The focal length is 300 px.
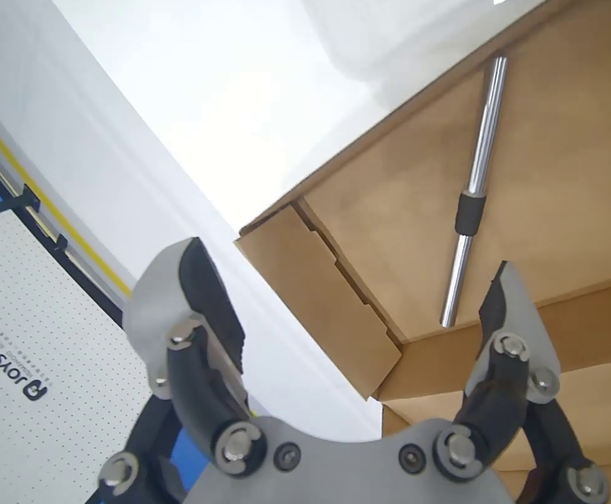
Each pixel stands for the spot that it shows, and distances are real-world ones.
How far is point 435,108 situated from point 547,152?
7.9cm

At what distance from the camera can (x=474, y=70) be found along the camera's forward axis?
172 millimetres

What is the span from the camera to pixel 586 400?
0.631 feet

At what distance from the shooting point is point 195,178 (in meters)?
0.335

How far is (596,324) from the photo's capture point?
0.180 metres

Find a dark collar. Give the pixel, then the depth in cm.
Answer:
[474,196], 20.2 cm

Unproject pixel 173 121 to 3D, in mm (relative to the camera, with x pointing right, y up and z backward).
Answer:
(-134, 132, -311)

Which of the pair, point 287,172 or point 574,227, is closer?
point 574,227

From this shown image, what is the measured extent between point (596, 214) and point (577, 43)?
0.111 m

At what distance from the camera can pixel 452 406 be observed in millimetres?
242

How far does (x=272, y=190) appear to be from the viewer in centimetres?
29.8

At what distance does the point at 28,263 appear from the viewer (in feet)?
4.748

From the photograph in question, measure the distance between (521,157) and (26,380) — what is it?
1821mm

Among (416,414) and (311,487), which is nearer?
(311,487)

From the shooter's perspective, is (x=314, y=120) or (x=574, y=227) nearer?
(x=574, y=227)

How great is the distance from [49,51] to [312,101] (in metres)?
1.297

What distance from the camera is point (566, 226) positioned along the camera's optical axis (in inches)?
7.47

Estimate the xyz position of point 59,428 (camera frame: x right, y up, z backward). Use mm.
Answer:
(-1044, -747, -1277)
